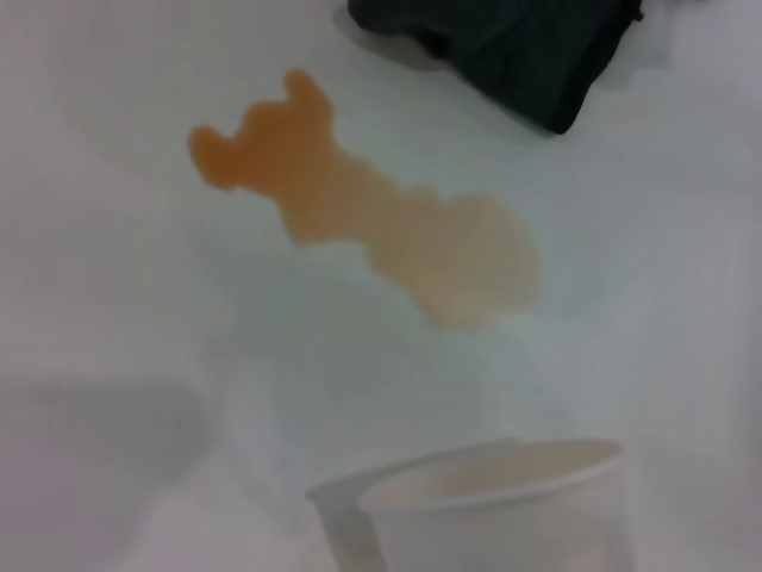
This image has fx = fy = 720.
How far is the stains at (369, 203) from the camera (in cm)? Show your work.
Actual size ≈ 12.1 cm
Edge pixels: (244, 118), (520, 305)
Apparent size = √((520 − 244)² + (305 − 118)²) = 333 px
Distance = focal length × actual size ÷ apparent size = 720 × 12.1 ÷ 333 = 26.2 cm
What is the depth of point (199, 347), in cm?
23.3
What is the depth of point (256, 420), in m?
0.231
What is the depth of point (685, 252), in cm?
29.5
